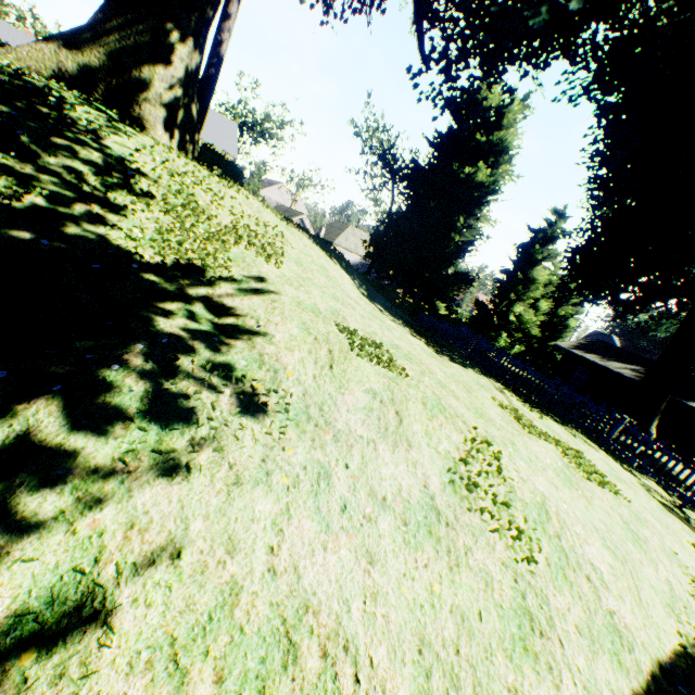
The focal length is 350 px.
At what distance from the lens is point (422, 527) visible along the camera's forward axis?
13.0 feet

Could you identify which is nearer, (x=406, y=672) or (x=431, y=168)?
(x=406, y=672)

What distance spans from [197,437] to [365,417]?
212cm

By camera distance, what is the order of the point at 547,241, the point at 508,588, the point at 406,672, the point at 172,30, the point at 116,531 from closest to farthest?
the point at 116,531 < the point at 406,672 < the point at 508,588 < the point at 172,30 < the point at 547,241

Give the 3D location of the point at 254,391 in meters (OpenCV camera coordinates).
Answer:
(-1.11, 0.53, 4.17)

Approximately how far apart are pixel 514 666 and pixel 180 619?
3368 mm

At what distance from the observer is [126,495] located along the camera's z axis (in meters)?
2.86

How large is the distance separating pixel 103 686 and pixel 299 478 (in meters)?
1.91

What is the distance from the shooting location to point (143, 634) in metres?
2.38

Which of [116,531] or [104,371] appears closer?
[116,531]

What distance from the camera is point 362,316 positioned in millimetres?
8422

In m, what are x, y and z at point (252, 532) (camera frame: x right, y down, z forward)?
(-0.84, 1.63, 3.06)

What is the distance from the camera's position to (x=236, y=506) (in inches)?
123

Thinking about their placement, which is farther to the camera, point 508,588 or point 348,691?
point 508,588

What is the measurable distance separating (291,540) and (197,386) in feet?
6.34

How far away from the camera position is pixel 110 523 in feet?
8.79

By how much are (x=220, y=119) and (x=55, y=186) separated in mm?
49843

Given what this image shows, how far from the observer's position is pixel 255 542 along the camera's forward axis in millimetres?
3023

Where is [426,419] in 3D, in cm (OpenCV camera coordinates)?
(121, 111, 534)

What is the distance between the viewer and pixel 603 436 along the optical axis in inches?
489

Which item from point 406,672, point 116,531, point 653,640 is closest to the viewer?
point 116,531

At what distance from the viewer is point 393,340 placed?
8.23 m

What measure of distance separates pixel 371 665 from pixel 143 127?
39.4ft
